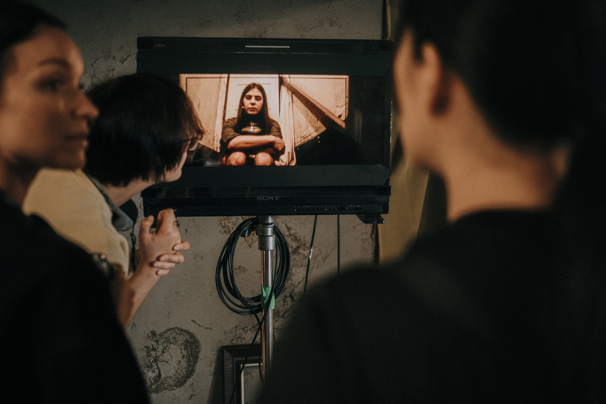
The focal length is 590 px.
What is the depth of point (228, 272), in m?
1.495
